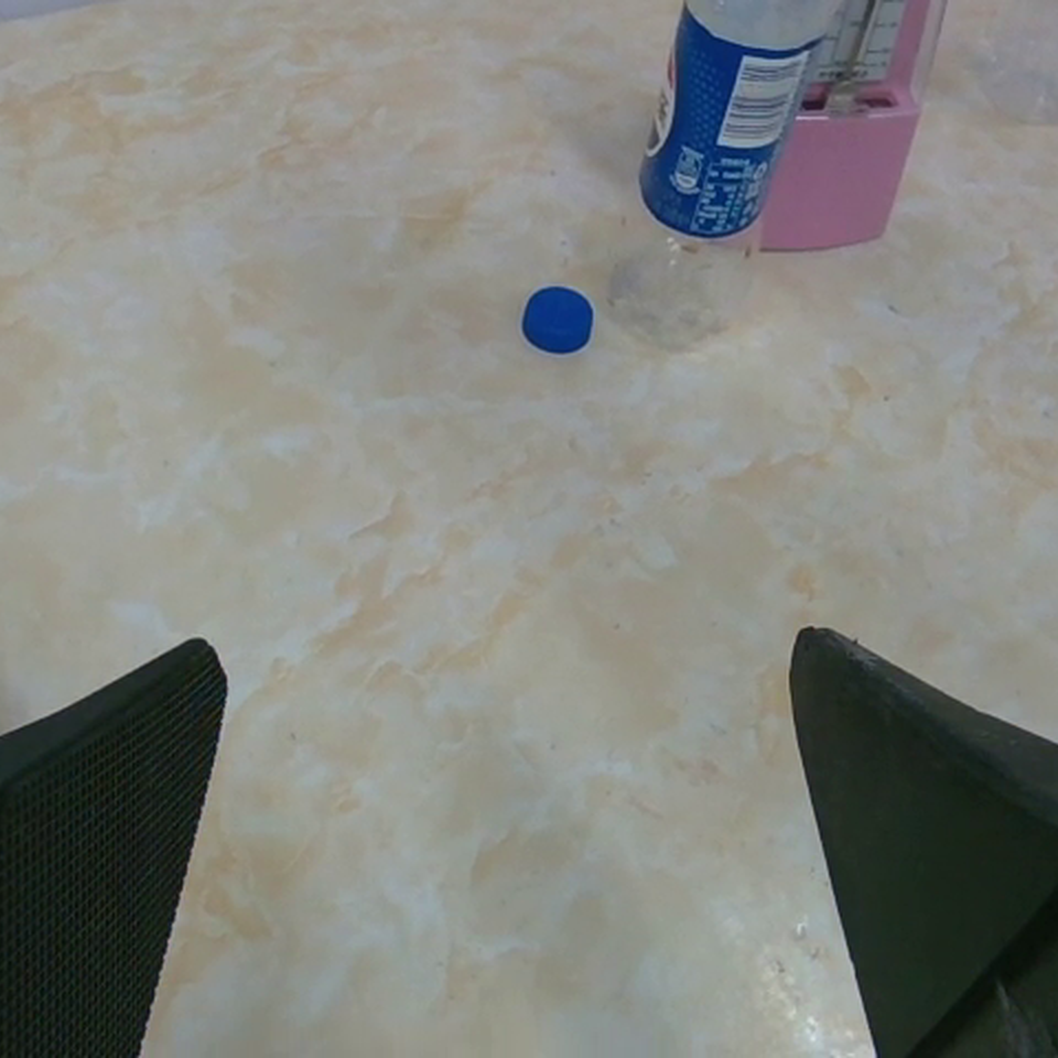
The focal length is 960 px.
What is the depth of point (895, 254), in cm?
47.3
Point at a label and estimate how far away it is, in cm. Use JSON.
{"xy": [737, 87], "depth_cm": 31.4}
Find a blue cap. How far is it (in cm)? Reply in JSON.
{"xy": [554, 325], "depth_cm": 40.9}
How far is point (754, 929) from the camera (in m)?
0.286
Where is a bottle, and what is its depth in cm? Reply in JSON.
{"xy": [704, 296], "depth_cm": 39.5}
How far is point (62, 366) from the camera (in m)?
0.386
